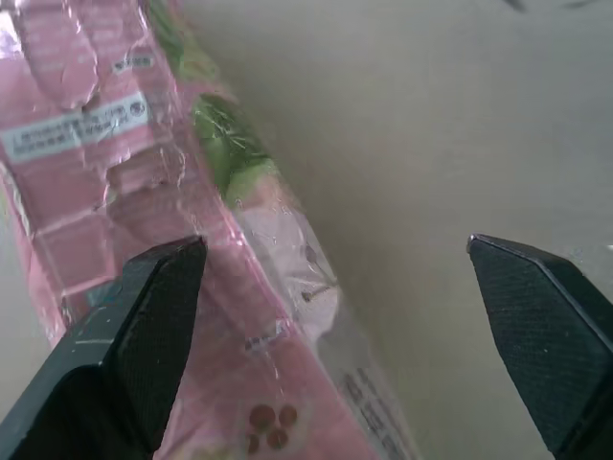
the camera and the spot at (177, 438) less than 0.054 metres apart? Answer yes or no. No
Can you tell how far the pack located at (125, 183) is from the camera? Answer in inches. 3.9 inches
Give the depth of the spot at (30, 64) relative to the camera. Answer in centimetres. 10.3 centimetres
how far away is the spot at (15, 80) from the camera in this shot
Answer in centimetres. 10.2 centimetres
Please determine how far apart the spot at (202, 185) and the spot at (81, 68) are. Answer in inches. 1.9 inches
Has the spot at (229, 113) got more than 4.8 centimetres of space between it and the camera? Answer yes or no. Yes
